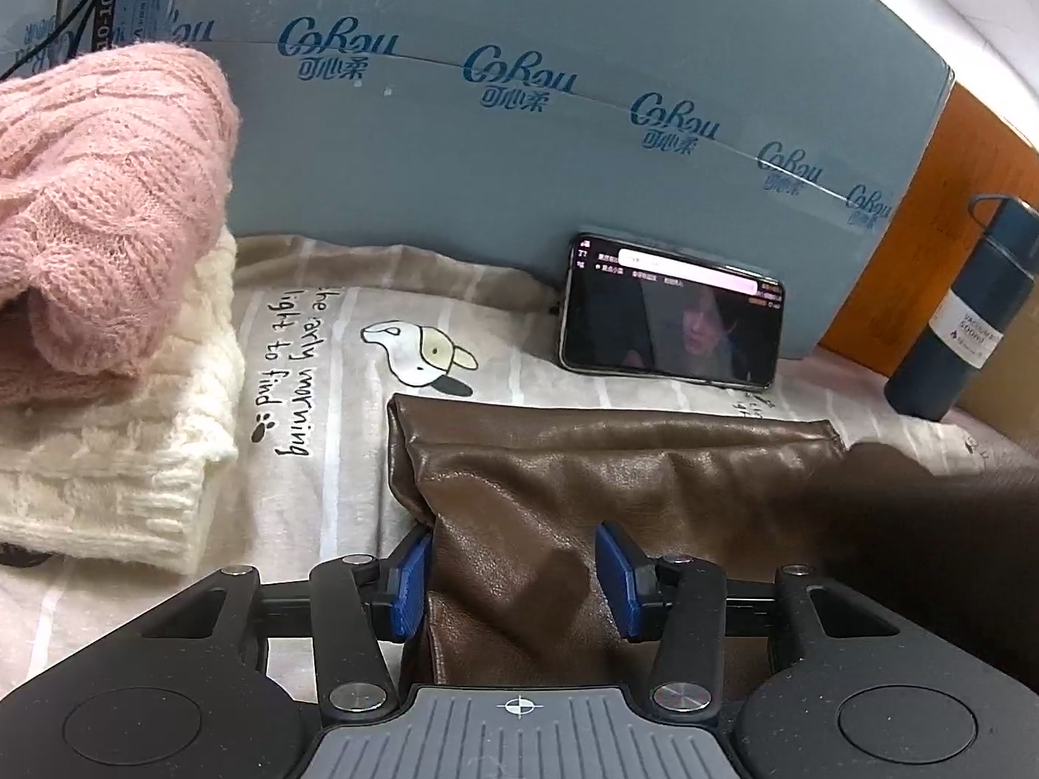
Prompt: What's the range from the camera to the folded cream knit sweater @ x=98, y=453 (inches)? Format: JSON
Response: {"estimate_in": 5}

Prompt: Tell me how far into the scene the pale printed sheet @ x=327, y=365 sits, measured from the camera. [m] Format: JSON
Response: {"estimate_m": 0.22}

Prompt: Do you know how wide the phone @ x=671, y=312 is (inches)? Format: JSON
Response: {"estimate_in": 3}

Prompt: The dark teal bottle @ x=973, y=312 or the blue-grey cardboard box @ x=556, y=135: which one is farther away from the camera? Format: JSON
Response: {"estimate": "dark teal bottle"}

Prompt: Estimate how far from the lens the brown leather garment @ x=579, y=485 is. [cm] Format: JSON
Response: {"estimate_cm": 17}

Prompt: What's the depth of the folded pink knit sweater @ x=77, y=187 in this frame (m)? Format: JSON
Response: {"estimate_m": 0.10}

